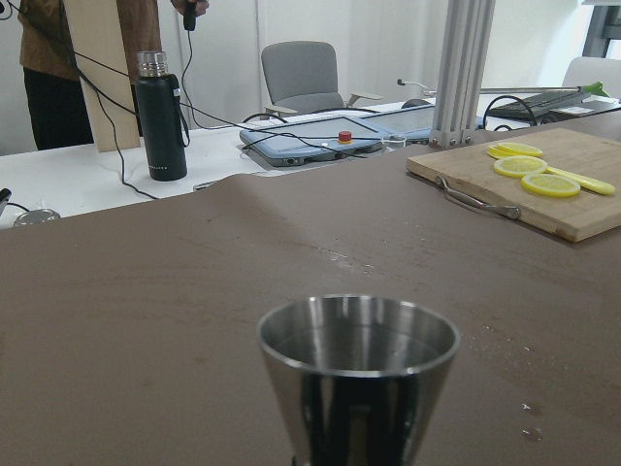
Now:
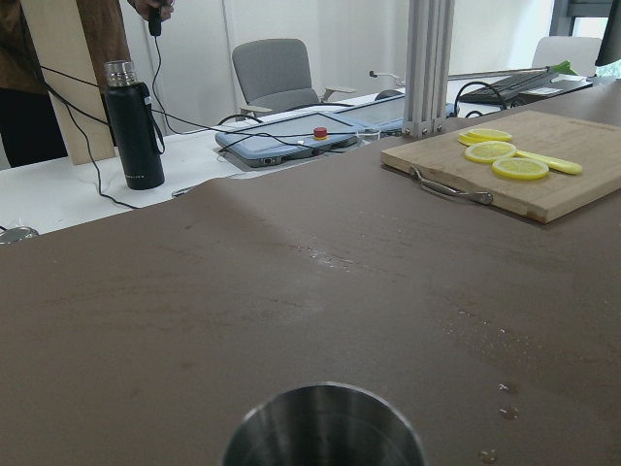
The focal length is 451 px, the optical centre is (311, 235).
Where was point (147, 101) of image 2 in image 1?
[175, 93]
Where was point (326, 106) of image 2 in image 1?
[352, 111]
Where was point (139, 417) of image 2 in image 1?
[149, 407]
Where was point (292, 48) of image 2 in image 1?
[322, 51]
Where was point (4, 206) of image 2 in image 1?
[28, 187]
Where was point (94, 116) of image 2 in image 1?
[123, 104]
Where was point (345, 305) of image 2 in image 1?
hidden
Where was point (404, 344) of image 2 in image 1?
hidden
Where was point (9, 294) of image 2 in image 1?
[28, 273]
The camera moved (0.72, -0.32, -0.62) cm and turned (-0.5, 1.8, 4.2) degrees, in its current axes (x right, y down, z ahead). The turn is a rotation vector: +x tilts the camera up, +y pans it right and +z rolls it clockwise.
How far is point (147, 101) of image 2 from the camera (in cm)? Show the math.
Same point in image 1: (175, 93)
Lens distortion: small
With the camera's turn undone = (175, 93) rotated by (0.5, -1.8, -4.2) degrees = (149, 98)
Parallax in y = 98 − 101 = -3 px, too small to triangulate
Depth by eye ≈ 80.9 cm
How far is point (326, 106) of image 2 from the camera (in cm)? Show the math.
Same point in image 1: (352, 111)
Lens distortion: small
With the camera's turn undone = (352, 111) rotated by (0.5, -1.8, -4.2) degrees = (329, 105)
Parallax in x = 329 − 326 = 3 px, too small to triangulate
Depth by eye ≈ 135.7 cm
